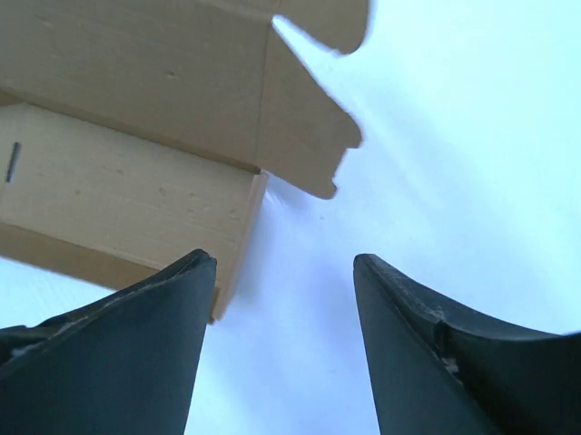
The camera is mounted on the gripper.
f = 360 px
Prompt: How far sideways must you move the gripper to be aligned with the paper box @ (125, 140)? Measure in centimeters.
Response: Should be 11.6 cm to the left.

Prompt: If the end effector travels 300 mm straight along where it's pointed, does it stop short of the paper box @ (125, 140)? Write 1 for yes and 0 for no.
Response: 0

